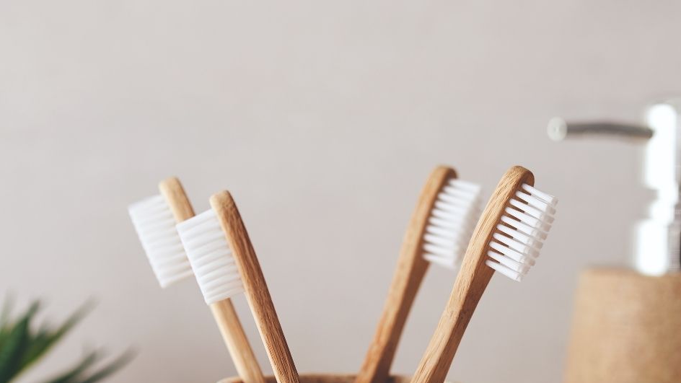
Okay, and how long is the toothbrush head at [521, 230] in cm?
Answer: 2.8 cm
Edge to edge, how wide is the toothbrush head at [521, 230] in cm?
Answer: 1.4 cm
